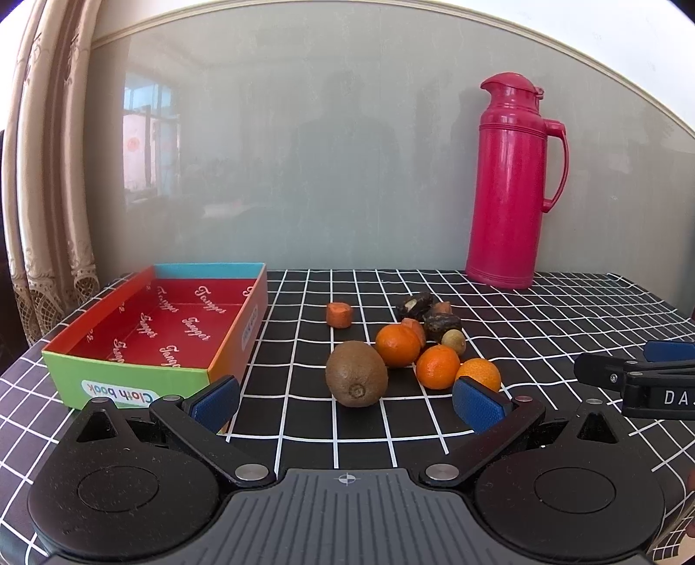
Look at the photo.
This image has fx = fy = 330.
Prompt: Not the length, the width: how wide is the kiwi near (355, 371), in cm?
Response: ~4.7 cm

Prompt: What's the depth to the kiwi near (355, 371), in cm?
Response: ~23.0 cm

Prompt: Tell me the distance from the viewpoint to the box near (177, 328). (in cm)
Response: ~34.5 cm

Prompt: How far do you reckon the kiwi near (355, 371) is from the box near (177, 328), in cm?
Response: ~23.6 cm

